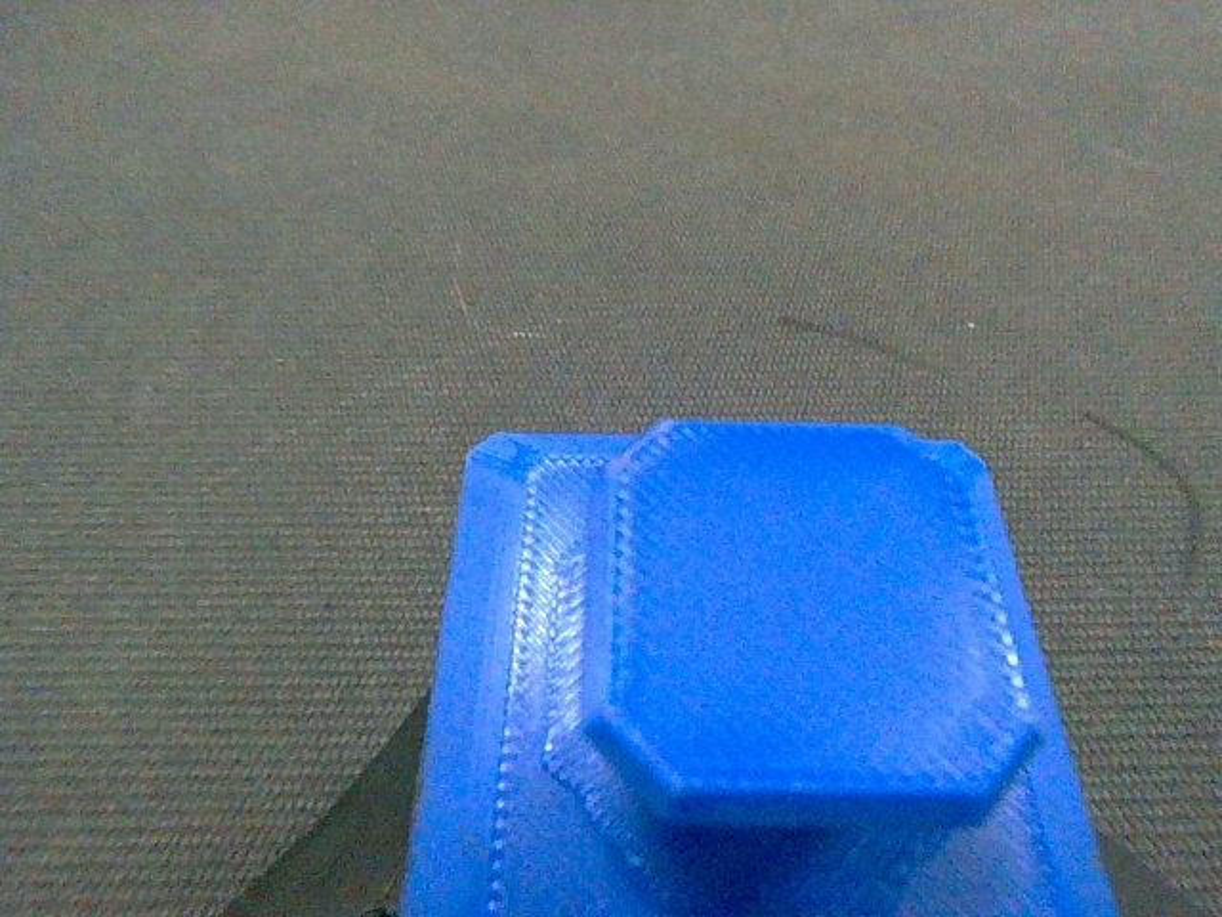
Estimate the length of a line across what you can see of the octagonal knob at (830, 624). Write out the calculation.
Real size ≈ 3.1 cm
Endpoints: (589, 624), (1007, 624)
Apparent size = 1007 − 589 = 418 px
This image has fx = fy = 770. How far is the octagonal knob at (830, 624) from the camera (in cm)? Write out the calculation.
Depth = focal length × real size ÷ apparent size = 770 × 3.1 ÷ 418 = 5.7 cm
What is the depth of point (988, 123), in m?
0.260
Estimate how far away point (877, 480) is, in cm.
6.5
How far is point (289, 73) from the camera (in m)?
0.277
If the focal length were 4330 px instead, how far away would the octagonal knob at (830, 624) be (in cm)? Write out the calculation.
Depth = focal length × real size ÷ apparent size = 4330 × 3.1 ÷ 418 = 32.1 cm
